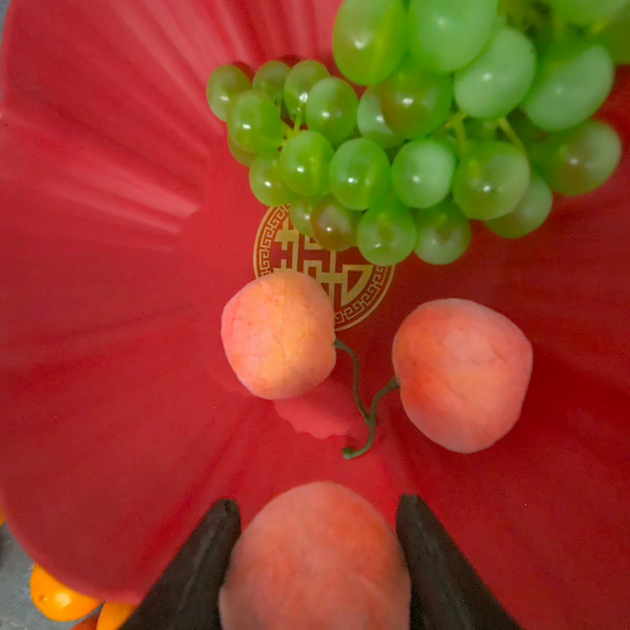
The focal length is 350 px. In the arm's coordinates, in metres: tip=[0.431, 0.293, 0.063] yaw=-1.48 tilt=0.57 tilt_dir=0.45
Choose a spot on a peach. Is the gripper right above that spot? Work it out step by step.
Peach: pixel (315, 573)
Going straight down, the gripper lands at: (318, 515)
Gap right in the picture: about 0.004 m
Gap up in the picture: about -0.001 m
Picture right, in the arm's axes = (cos(yaw), sin(yaw)) = (cos(-1.48), sin(-1.48)) = (0.091, -0.996)
Picture up, in the arm's axes = (-sin(yaw), cos(yaw)) = (0.996, 0.091)
Move = gap right * picture right + gap up * picture up = 0.004 * (0.091, -0.996) + (-0.001) * (0.996, 0.091) = (-0.001, -0.004) m
Target = tip + move = (0.431, 0.293) + (-0.001, -0.004) = (0.430, 0.289) m
Length of the move = sqrt((-0.001)^2 + (-0.004)^2) = 0.004 m
Lined up (within 0.02 m)? 0.004 < 0.02, so yes
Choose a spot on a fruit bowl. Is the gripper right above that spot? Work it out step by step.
Fruit bowl: pixel (97, 273)
Going straight down, the gripper lands at: (318, 515)
Gap right in the picture: about -0.100 m
Gap up in the picture: about 0.069 m
Picture right, in the arm's axes = (cos(yaw), sin(yaw)) = (cos(-1.48), sin(-1.48)) = (0.091, -0.996)
Picture up, in the arm's axes = (-sin(yaw), cos(yaw)) = (0.996, 0.091)
Move = gap right * picture right + gap up * picture up = -0.100 * (0.091, -0.996) + 0.069 * (0.996, 0.091) = (0.060, 0.106) m
Target = tip + move = (0.431, 0.293) + (0.060, 0.106) = (0.491, 0.399) m
Length of the move = sqrt(0.060^2 + 0.106^2) = 0.122 m
Lined up (within 0.02 m)? 0.122 >= 0.02, so no
